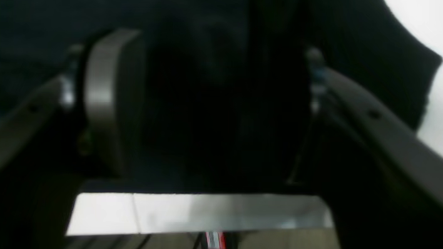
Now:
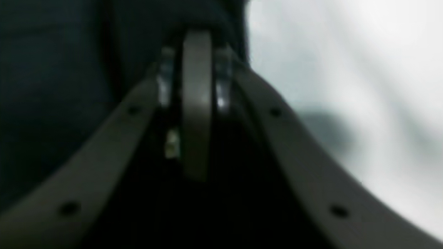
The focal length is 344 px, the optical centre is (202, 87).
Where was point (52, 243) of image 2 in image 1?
on the gripper
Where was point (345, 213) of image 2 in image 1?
on the gripper
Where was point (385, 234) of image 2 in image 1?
on the gripper
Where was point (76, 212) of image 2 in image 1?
on the gripper
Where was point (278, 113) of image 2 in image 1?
on the gripper
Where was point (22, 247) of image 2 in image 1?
on the gripper
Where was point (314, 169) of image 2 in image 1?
on the gripper
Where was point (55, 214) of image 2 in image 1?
on the gripper
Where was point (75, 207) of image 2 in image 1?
on the gripper
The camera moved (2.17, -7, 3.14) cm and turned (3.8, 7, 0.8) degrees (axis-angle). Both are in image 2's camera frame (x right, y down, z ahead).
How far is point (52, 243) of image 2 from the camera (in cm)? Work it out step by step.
Match in image 1: it moves with the camera, so can't triangulate
Depth by eye ~ 4.8 cm
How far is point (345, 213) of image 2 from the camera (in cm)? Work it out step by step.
Match in image 1: it moves with the camera, so can't triangulate
Depth by eye ~ 5.6 cm
